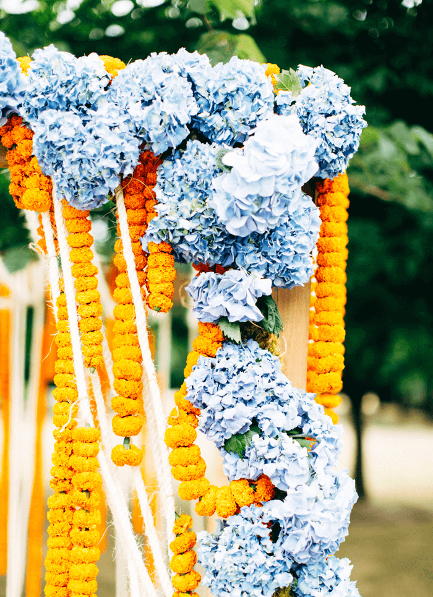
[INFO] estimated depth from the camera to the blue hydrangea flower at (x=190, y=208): 1064 millimetres
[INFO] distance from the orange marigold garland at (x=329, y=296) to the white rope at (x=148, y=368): 334 millimetres
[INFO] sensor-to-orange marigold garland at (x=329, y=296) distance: 1230 millimetres
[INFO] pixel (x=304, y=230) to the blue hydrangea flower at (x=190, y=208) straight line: 176 millimetres
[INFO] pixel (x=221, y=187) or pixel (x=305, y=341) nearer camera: pixel (x=221, y=187)
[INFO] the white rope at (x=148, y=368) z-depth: 1115 millimetres
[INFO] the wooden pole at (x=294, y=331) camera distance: 1222 millimetres
